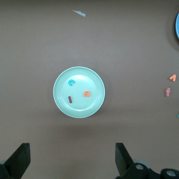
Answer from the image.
How far away from the fingertips is the green plate at <90, 79>? Report lengths in m. No need to be exact. Leave out the unit.
0.42
